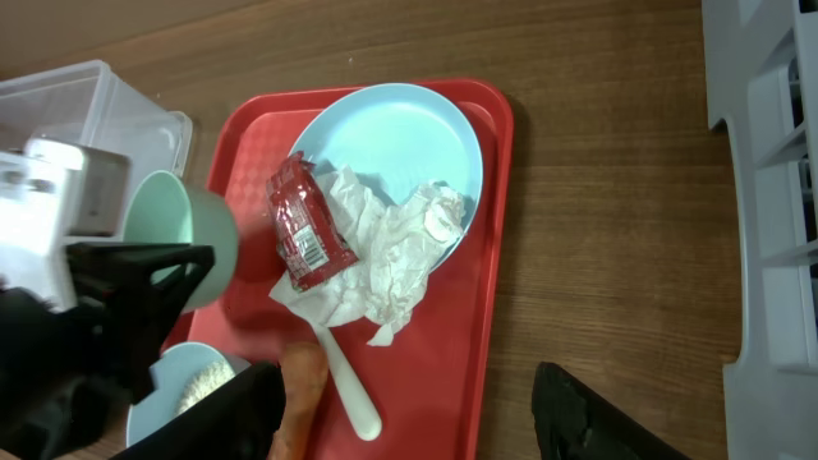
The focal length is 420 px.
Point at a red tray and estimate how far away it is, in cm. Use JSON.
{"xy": [422, 376], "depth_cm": 30.2}
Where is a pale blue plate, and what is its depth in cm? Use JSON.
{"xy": [393, 132], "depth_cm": 36.4}
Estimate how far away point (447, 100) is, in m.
0.33
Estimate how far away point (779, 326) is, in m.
0.19
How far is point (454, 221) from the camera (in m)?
0.29
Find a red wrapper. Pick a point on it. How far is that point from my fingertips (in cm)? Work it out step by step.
Where the fingertips would meet: pixel (403, 381), depth ≈ 9.5 cm
Red wrapper: pixel (316, 253), depth ≈ 31.8 cm
Forward = object depth − fingertip depth = 31.8 − 9.5 = 22.3 cm
Right of the fingertips ≈ -6.8 cm
Down from the fingertips ≈ -1.6 cm
Distance = √(forward² + right² + down²) = √(22.3² + (-6.8)² + (-1.6)²) = 23.4 cm
